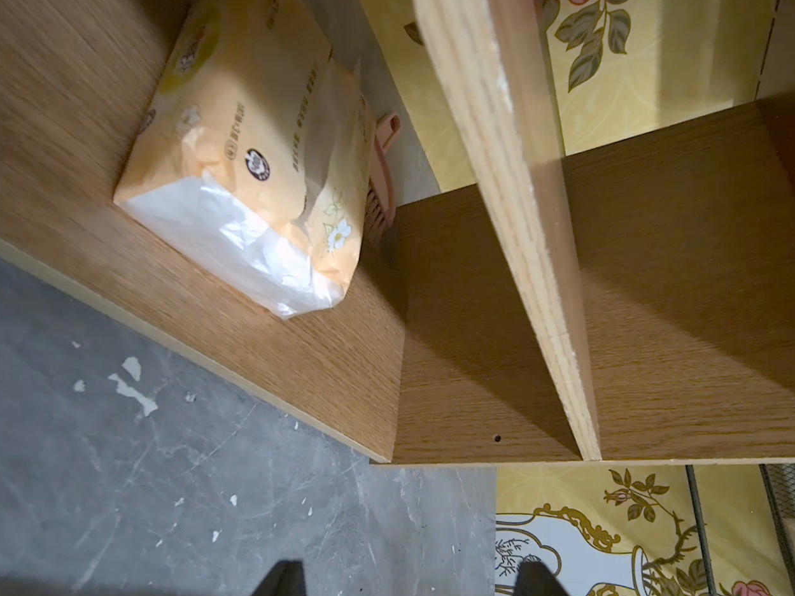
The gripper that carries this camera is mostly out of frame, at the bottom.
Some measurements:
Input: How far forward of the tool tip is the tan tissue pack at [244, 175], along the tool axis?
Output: Around 10.4cm forward.
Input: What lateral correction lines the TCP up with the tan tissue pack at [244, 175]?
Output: Just about 5.8cm left.
